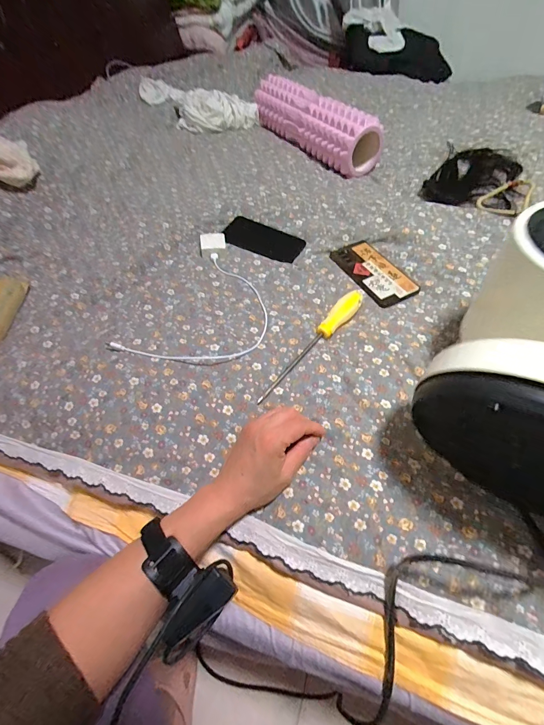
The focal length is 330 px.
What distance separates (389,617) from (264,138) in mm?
1051

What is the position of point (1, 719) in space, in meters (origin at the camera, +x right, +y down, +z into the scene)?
(-0.183, 0.241, 0.223)

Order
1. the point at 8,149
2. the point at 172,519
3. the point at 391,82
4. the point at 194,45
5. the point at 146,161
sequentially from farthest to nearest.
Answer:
the point at 194,45 → the point at 391,82 → the point at 146,161 → the point at 8,149 → the point at 172,519

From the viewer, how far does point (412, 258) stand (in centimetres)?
56.1

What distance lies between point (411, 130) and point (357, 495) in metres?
1.01

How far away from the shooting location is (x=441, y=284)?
0.52 meters

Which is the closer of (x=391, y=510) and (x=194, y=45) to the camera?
(x=391, y=510)

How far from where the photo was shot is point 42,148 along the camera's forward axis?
68.1cm

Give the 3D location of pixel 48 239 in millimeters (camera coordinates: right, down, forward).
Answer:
(-433, -238, 640)

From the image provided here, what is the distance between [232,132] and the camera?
940 mm

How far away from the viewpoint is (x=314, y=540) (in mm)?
333

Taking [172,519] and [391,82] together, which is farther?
[391,82]

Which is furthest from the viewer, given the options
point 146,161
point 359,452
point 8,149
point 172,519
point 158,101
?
point 158,101

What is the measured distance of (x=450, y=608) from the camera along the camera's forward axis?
0.984ft

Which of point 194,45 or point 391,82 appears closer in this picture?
point 391,82

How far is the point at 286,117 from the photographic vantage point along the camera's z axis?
2.864ft

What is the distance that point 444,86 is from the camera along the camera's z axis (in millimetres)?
1152

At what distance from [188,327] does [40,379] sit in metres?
0.21

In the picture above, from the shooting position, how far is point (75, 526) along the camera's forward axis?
0.42 metres

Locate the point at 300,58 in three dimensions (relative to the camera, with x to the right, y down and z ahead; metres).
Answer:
(0.167, -1.759, 1.912)

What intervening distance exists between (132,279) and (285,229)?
30.6cm

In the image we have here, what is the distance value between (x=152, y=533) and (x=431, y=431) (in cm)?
30.2

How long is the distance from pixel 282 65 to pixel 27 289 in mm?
1415
